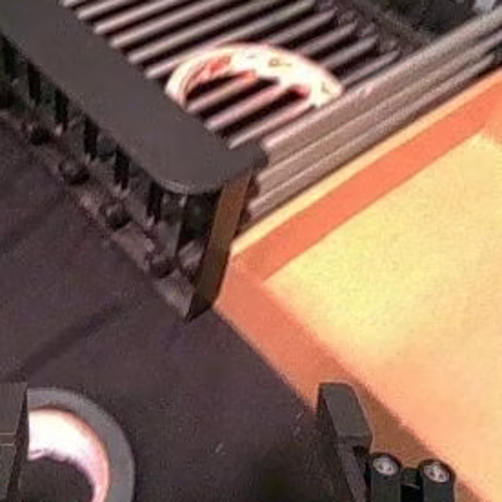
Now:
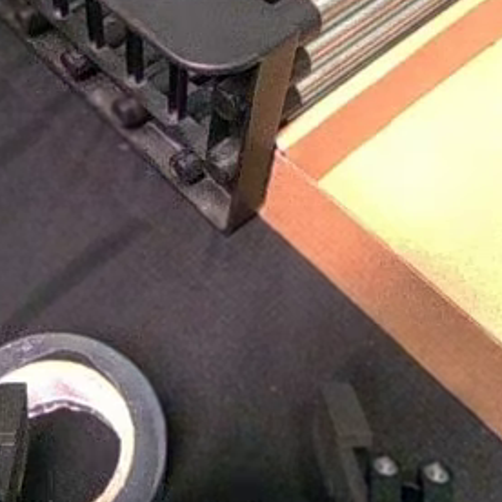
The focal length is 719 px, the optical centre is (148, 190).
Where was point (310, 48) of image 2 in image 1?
[260, 177]
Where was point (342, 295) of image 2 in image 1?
[279, 374]
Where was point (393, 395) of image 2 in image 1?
[315, 457]
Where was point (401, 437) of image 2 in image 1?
[319, 491]
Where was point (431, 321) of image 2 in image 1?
hidden
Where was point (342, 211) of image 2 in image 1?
[280, 305]
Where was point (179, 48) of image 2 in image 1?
[162, 174]
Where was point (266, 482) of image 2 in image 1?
out of view
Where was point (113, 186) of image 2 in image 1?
[96, 274]
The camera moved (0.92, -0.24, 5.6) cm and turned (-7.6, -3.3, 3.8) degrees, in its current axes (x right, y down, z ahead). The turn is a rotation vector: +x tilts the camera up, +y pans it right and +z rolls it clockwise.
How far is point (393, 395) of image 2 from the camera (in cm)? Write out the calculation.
In image 1: (315, 457)
Lens distortion: small
Without the rotation = (315, 457) rotated by (7.6, 3.3, -3.8) degrees = (366, 344)
Parallax in y = 344 - 395 = -51 px
Pixels from centre = 344 - 190 = 154 px
Depth = (focal length × move down - pixels from centre × move ahead) / parallax = (719 × (-0.24) - 154 × 5.6) / (-51) = (-172.56 - 862.4) / (-51) = -1034.96 / (-51) = 20.3 cm
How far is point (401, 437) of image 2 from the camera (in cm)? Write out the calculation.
In image 1: (319, 491)
Lens distortion: small
Without the rotation = (319, 491) rotated by (7.6, 3.3, -3.8) degrees = (371, 375)
Parallax in y = 375 - 437 = -62 px
Pixels from centre = 375 - 190 = 185 px
Depth = (focal length × move down - pixels from centre × move ahead) / parallax = (719 × (-0.24) - 185 × 5.6) / (-62) = (-172.56 - 1036) / (-62) = -1208.56 / (-62) = 19.5 cm
